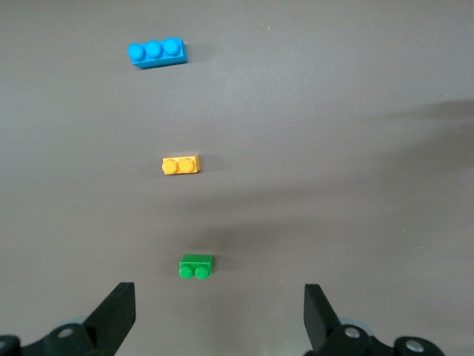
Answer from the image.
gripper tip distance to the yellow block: 0.397m
